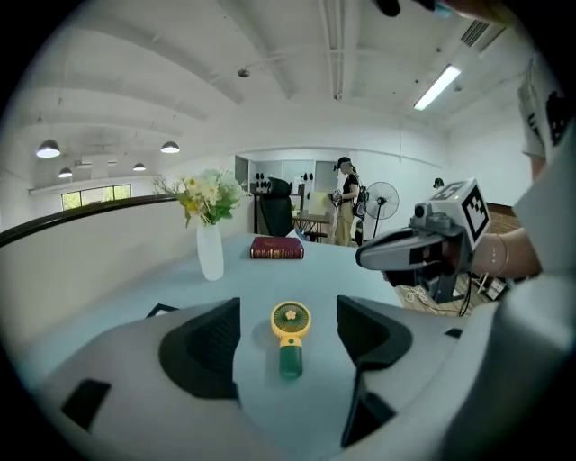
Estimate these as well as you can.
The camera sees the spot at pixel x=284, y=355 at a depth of 0.16 metres.
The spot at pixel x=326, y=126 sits 2.58 metres from the camera.
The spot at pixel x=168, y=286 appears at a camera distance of 0.31 metres.
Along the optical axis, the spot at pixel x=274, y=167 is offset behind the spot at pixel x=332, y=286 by 4.32 metres.
